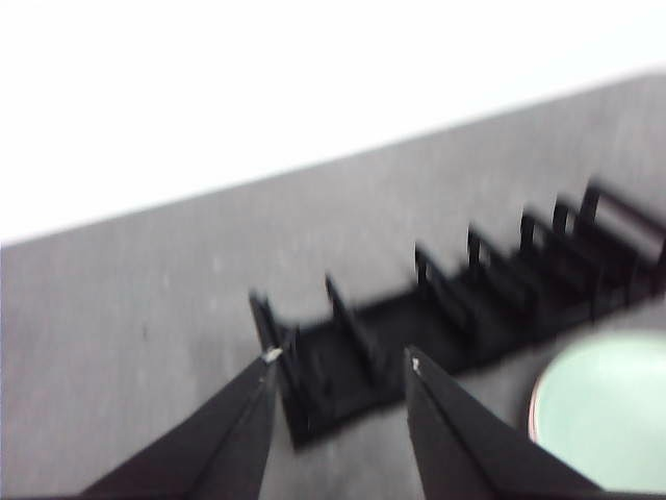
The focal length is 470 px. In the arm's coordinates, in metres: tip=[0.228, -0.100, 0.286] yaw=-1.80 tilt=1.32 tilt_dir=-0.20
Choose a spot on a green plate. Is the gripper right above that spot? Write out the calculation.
Green plate: pixel (597, 406)
Going straight down, the gripper lands: below the picture
Offset right in the picture ≈ 0.186 m
Offset up in the picture ≈ 0.170 m
Picture right, in the arm's axes = (cos(yaw), sin(yaw)) = (cos(-1.80), sin(-1.80)) = (-0.227, -0.974)
Picture up, in the arm's axes = (-sin(yaw), cos(yaw)) = (0.974, -0.227)
Move = offset right × picture right + offset up × picture up = 0.186 × (-0.227, -0.974) + 0.170 × (0.974, -0.227) = (0.123, -0.220) m
Target = tip + move = (0.228, -0.100) + (0.123, -0.220) = (0.351, -0.320) m
Length of the move = √(0.123² + (-0.220)²) = 0.252 m
Lined up (within 0.02 m)? 0.252 ≥ 0.02, so no
